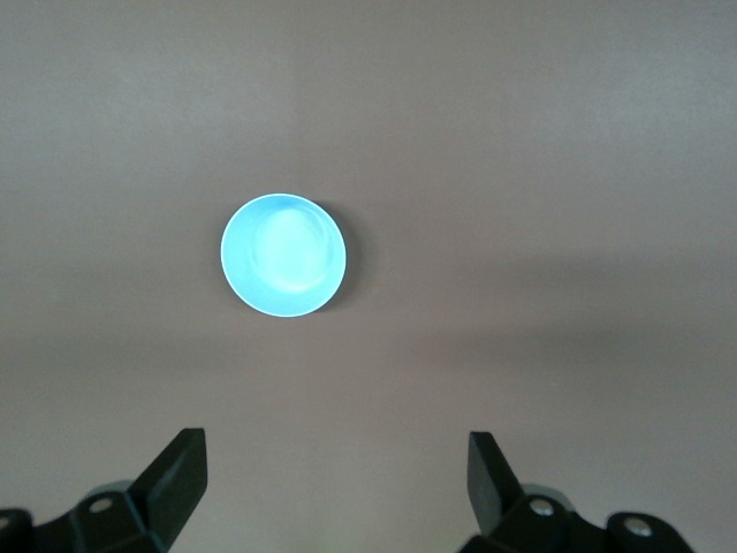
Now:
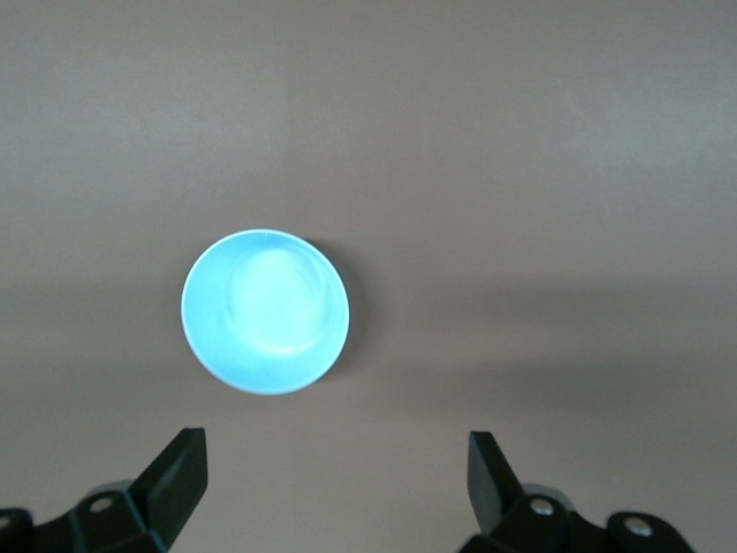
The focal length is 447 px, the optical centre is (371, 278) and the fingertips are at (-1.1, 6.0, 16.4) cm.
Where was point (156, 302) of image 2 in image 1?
[197, 252]
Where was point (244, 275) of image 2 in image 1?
[265, 229]
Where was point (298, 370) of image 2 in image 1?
[307, 302]
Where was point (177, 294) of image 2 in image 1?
[216, 245]
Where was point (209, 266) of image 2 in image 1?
[239, 223]
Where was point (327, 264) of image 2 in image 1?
[329, 220]
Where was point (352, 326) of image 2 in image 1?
[349, 270]
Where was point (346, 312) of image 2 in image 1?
[344, 258]
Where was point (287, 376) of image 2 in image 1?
[299, 306]
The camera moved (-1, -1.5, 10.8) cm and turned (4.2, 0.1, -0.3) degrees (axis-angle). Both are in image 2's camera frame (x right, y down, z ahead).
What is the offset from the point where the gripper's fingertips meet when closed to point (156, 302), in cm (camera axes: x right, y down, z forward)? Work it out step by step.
Match in image 1: (197, 252)
Lens distortion: small
With the camera's turn undone = (197, 252) rotated by (-4.2, -0.1, 0.3) degrees = (196, 284)
Disparity in x = 196 − 156 = 40 px
Pixels from centre = 196 − 371 = -175 px
Depth = (focal length × move right − pixels from centre × move ahead) / disparity = (447 × (-1) − (-175) × 10.8) / 40 = (-447 − (-1890)) / 40 = 1443 / 40 = 36.1 cm
Right of the camera ≈ -17.5 cm
Down from the camera ≈ 2.0 cm
Offset = (right, down, depth) − fingertips = (-17.5, 2.0, 36.1) − (-1.1, 6.0, 16.4) = (-16.4, -4.0, 19.7) cm
Between the fingers? no
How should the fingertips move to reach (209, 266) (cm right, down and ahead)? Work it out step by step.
Match in image 1: (239, 223)
Lens distortion: small
With the camera's turn undone = (239, 223) rotated by (-4.2, -0.1, 0.3) degrees = (239, 255)
Disparity in x = 239 − 209 = 30 px
Pixels from centre = 239 − 371 = -132 px
Depth = (focal length × move right − pixels from centre × move ahead) / disparity = (447 × (-1) − (-132) × 10.8) / 30 = (-447 − (-1425.6)) / 30 = 978.6 / 30 = 32.6 cm
Right of the camera = (x − centre x) × depth / focal length = (209 − 371) × 32.6 / 447 = -11.8 cm
Down from the camera = (y − centre y) × depth / focal length = (266 − 278) × 32.6 / 447 = -0.9 cm
Offset = (right, down, depth) − fingertips = (-11.8, -0.9, 32.6) − (-1.1, 6.0, 16.4) = (-10.7, -6.9, 16.2) cm
Between the fingers? no
